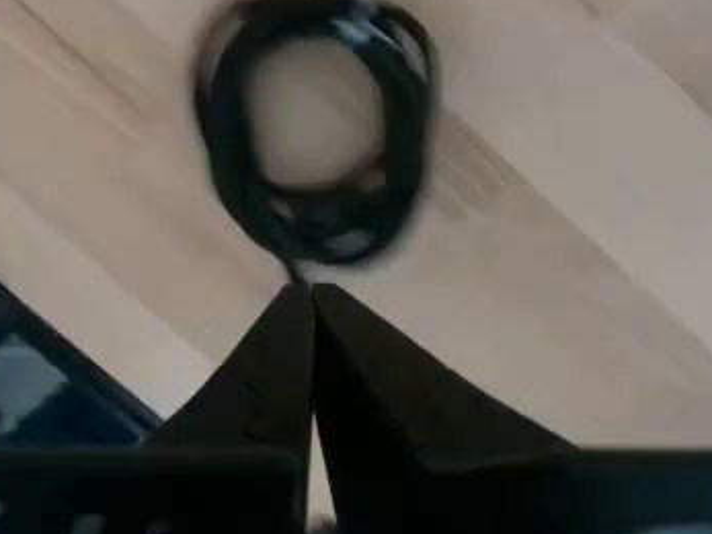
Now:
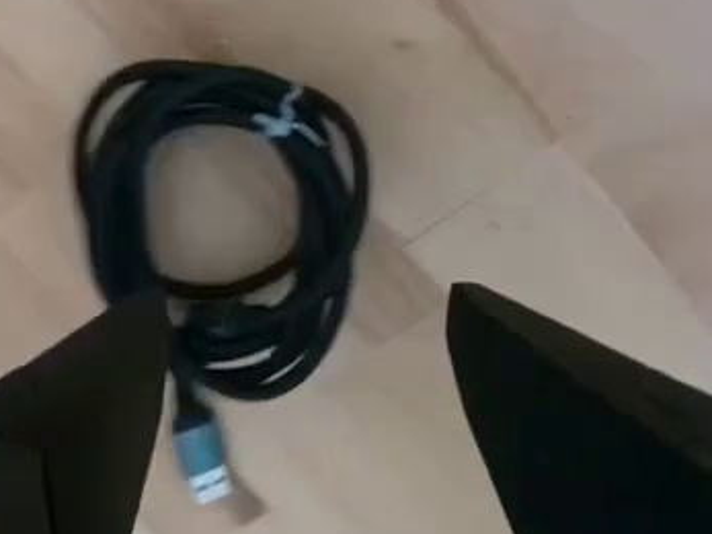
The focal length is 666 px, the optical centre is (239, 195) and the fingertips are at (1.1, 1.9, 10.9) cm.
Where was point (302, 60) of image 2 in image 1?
out of view
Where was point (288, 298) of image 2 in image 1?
[377, 188]
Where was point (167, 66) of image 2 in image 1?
[260, 4]
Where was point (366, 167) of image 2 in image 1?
[434, 65]
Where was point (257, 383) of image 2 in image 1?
[356, 259]
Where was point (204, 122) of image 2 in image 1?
[294, 41]
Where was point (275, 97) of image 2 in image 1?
[352, 11]
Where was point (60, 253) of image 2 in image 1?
[189, 180]
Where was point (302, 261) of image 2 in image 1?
[387, 156]
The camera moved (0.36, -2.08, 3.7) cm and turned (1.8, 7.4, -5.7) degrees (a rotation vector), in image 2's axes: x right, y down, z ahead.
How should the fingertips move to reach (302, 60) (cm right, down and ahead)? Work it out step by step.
Match in image 1: out of view, so can't triangulate
Depth by eye: about 16.1 cm
Right of the camera = (x - centre x) * depth / focal length = (302 - 239) * 16.1 / 666 = 1.5 cm
Down from the camera = (y - centre y) * depth / focal length = (60 - 195) * 16.1 / 666 = -3.3 cm
From the fingertips = (right, down, depth) - fingertips = (1.5, -3.3, 16.1) - (1.1, 1.9, 10.9) = (0.4, -5.2, 5.2) cm
Between the fingers? no
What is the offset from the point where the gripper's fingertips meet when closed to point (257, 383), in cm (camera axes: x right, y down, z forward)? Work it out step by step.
Match in image 1: (356, 259)
Lens distortion: small
Corrected for the turn = (356, 259) rotated by (-1.8, -7.4, 5.7) degrees = (261, 286)
Disparity in y = 286 - 383 = -97 px
Pixels from centre = 286 - 195 = 91 px
Depth = (focal length * move down - pixels from centre * move ahead) / disparity = (666 * (-2.08) - 91 * 3.7) / (-97) = (-1385.28 - 336.7) / (-97) = -1721.98 / (-97) = 17.8 cm
Right of the camera = (x - centre x) * depth / focal length = (257 - 239) * 17.8 / 666 = 0.5 cm
Down from the camera = (y - centre y) * depth / focal length = (383 - 195) * 17.8 / 666 = 5.0 cm
From the fingertips = (right, down, depth) - fingertips = (0.5, 5.0, 17.8) - (1.1, 1.9, 10.9) = (-0.6, 3.1, 6.9) cm
Between the fingers? no
